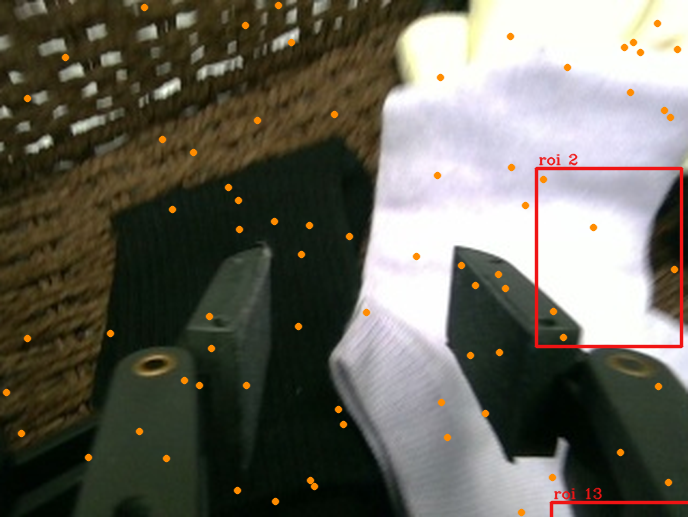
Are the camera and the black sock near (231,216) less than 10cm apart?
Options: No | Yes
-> No
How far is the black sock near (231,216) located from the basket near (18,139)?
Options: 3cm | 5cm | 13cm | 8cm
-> 8cm
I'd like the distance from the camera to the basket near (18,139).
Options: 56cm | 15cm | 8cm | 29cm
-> 15cm
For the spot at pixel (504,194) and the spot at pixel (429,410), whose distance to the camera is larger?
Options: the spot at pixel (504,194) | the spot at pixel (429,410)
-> the spot at pixel (504,194)
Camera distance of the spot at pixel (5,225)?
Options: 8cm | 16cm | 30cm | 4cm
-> 16cm
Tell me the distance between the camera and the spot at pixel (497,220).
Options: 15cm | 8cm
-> 15cm
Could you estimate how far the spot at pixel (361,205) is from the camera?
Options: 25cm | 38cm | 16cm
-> 16cm
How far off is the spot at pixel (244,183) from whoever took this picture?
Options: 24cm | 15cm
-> 15cm
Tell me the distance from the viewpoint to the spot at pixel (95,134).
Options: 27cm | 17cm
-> 17cm
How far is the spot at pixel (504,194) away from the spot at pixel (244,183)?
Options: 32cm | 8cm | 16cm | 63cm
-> 8cm
